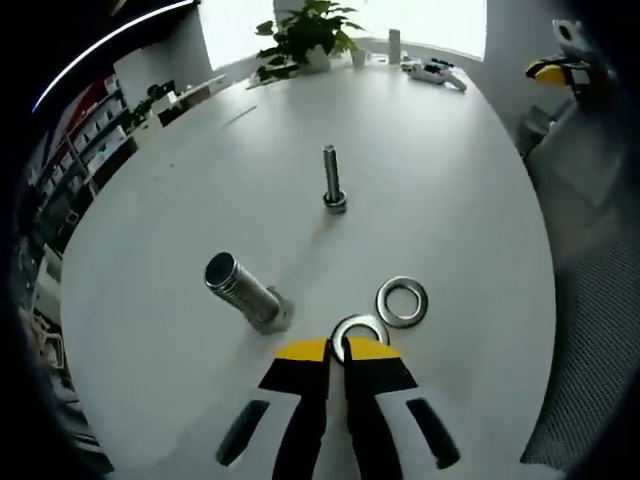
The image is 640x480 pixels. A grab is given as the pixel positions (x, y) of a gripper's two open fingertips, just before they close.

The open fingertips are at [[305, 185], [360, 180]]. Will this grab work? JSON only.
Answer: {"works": true}

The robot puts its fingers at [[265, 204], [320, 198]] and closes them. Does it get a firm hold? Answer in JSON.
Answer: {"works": false, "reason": "misses"}

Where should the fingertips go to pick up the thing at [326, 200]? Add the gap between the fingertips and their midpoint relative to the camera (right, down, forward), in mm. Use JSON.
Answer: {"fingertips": [[303, 186], [361, 177]], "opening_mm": 46, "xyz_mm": [-1, -48, 160]}

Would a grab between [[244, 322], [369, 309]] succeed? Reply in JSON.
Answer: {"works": false, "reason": "finger_hits_object"}

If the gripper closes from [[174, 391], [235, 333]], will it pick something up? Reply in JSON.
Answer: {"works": false, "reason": "misses"}

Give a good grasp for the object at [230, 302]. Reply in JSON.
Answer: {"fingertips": [[218, 316], [277, 269]]}

